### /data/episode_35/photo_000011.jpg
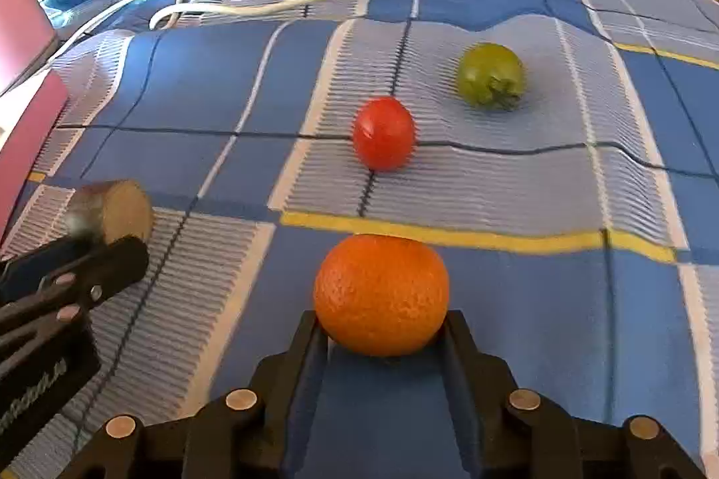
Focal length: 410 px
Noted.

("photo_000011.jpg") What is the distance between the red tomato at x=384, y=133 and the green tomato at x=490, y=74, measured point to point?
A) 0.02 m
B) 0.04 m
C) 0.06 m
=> C) 0.06 m
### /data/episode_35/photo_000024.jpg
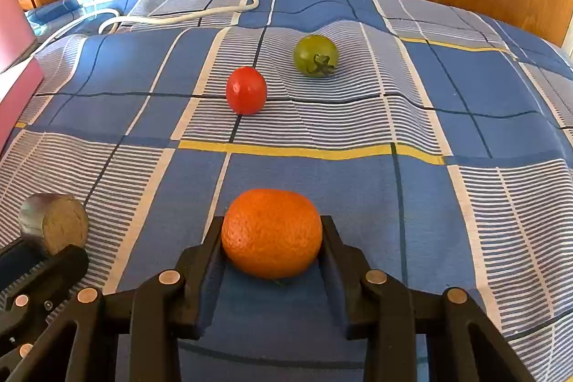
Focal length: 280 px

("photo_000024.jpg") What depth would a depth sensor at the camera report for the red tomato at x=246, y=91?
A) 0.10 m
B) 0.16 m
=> B) 0.16 m
